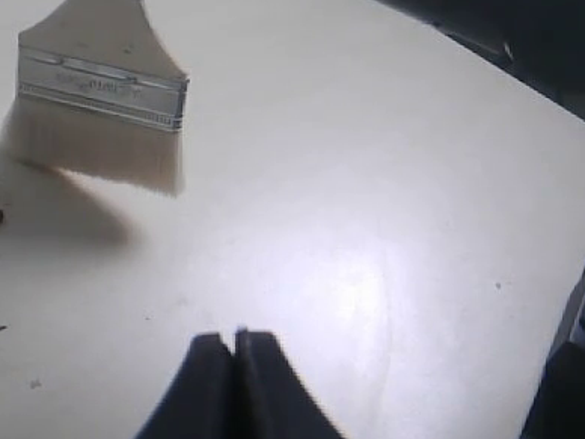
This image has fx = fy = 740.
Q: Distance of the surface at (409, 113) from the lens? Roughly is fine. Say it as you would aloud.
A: six hundred eighty-nine millimetres
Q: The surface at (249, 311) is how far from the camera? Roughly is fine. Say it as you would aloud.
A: three hundred ninety-four millimetres
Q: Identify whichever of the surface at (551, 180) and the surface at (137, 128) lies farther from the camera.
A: the surface at (551, 180)
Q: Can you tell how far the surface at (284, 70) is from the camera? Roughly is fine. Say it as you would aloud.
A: six hundred forty-four millimetres
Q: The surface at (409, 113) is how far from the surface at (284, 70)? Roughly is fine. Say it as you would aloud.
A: one hundred twenty-six millimetres
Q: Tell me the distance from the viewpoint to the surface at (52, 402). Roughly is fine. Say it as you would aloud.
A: three hundred millimetres
